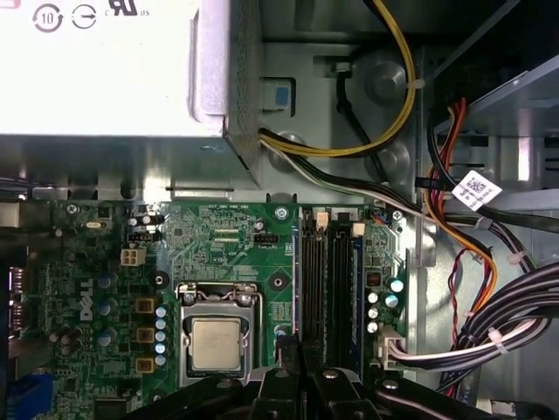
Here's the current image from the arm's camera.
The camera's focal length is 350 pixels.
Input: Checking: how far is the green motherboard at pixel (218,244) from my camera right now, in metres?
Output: I'd estimate 0.217 m.
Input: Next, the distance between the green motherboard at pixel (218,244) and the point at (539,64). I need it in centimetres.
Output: Approximately 18.0 cm.
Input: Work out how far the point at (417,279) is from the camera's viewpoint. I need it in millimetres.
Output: That's 223 mm.
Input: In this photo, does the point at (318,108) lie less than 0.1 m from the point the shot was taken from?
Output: No
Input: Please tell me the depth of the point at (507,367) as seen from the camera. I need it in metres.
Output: The camera is 0.231 m from the point at (507,367).
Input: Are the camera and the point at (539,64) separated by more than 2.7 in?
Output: Yes
